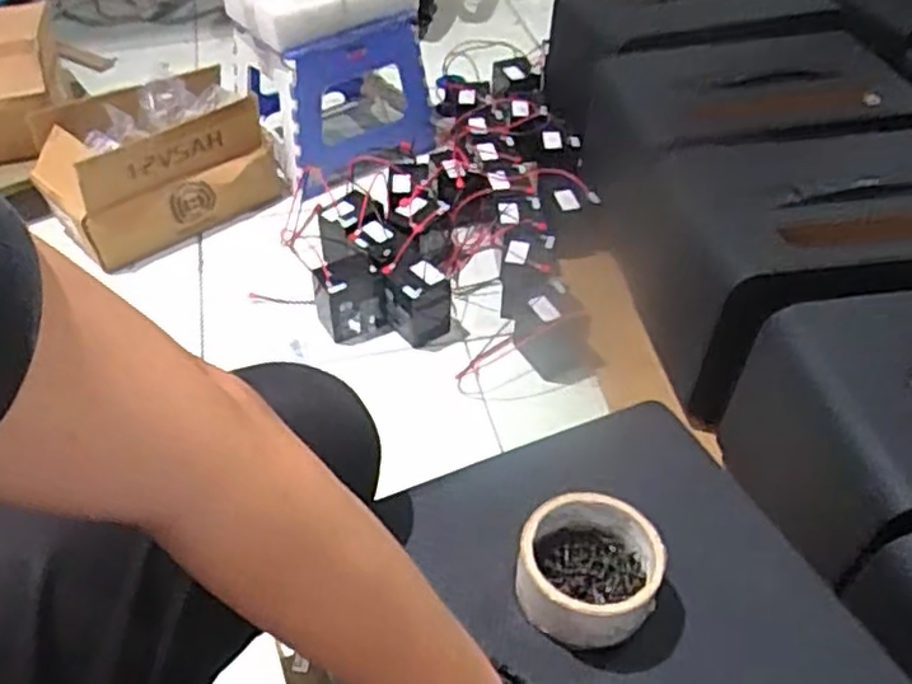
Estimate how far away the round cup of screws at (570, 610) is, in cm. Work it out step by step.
Opposite edges: (591, 491), (591, 650)
Real span ≈ 10.3 cm
Span in pixels = 650 - 491 = 159 px
Focal length ≈ 800 px
Distance = focal length · real span / span in pixels = 800 · 10.3 / 159 = 51.8 cm
